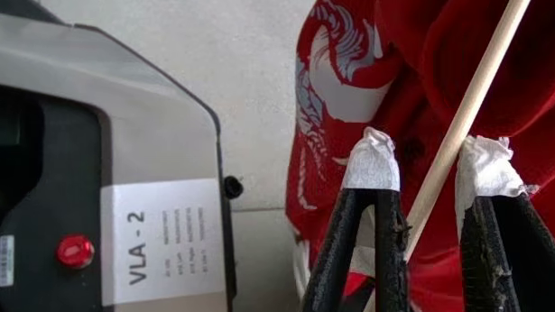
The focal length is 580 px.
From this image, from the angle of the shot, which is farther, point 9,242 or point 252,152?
point 252,152

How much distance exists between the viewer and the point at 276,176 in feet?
2.700

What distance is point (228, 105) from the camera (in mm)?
854

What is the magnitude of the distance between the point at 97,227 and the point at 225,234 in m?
0.107

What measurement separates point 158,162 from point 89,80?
0.102 m

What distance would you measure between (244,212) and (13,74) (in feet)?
1.090

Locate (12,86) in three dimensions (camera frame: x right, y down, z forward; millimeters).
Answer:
(-227, -61, 564)

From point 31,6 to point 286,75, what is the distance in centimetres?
35.5

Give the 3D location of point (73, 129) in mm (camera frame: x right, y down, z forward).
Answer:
(-177, -23, 563)

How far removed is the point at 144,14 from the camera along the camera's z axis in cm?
89.2

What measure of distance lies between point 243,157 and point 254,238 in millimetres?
115

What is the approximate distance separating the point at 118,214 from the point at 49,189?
0.210ft

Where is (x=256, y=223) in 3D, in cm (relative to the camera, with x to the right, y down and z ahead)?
(-2.3, 9.0, 79.7)

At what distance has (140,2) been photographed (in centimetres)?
89.8

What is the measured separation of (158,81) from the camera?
0.581 meters

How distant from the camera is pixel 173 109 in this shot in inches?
22.32

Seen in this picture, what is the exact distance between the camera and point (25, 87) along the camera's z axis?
0.564m

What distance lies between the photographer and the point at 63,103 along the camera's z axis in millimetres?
569

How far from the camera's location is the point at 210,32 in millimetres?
889
